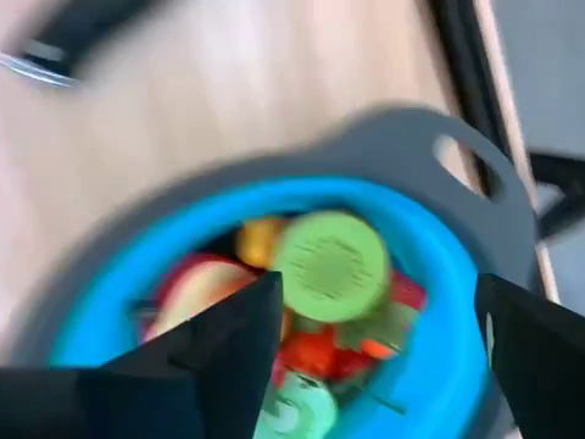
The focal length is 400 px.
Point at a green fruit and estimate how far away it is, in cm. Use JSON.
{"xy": [329, 265], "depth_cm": 15.9}
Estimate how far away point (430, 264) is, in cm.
18.8
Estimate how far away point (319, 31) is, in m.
0.193
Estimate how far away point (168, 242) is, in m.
0.143
